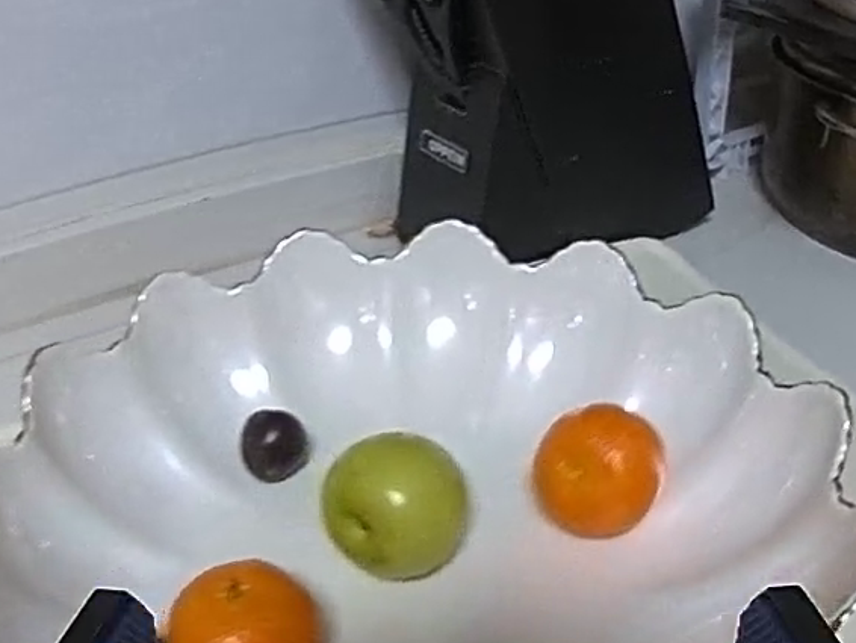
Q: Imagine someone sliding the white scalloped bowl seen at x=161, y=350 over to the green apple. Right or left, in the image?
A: Right.
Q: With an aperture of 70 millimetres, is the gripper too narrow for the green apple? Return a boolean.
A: False
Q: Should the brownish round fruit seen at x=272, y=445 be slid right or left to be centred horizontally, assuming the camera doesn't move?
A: Right.
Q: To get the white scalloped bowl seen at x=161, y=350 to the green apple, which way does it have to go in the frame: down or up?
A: Down.
